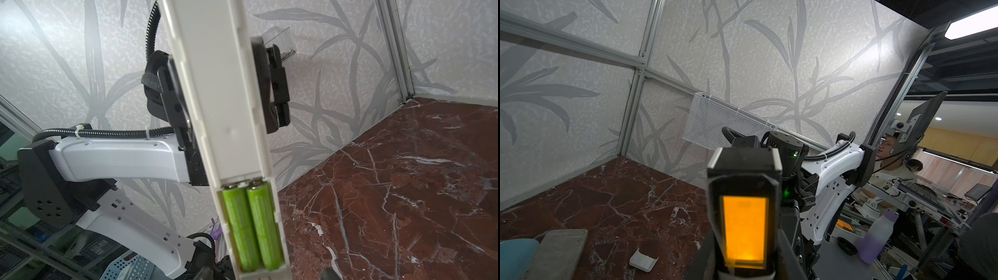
Q: How far is the long white plastic remote control seen at column 223, row 98 beyond where the jaws currently end, along the gripper axis?
A: around 0.015 meters
Q: Report the horizontal and vertical correction that brings the gripper in line with the long white plastic remote control seen at column 223, row 98.
A: 0.014 meters left / 0.076 meters up
